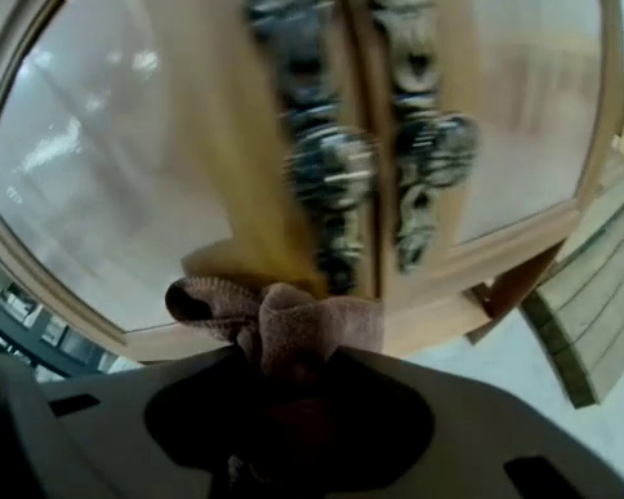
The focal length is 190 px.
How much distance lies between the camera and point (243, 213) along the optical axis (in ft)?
0.23

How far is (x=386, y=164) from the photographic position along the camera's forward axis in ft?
0.20

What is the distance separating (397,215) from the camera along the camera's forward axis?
78 millimetres

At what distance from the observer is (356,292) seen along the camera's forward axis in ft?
0.36

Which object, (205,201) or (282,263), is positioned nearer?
(205,201)

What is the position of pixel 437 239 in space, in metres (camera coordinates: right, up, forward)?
(0.066, 0.006, 0.094)

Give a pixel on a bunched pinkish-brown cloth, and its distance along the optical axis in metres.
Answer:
(289, 322), 0.085 metres

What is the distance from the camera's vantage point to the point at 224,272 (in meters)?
0.09

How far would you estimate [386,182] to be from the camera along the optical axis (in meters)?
0.07

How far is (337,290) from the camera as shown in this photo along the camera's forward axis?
0.11 meters

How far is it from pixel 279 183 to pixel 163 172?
0.04 meters

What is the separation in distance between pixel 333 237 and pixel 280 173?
0.112 feet

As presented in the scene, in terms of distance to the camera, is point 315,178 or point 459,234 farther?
point 459,234

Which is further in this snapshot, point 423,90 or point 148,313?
point 148,313

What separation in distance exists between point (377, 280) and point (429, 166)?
65 millimetres

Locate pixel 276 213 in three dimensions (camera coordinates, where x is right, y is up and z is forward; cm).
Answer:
(-1.3, 1.4, 7.2)

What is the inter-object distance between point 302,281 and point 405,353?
0.37 meters

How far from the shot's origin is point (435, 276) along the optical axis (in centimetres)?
11.8
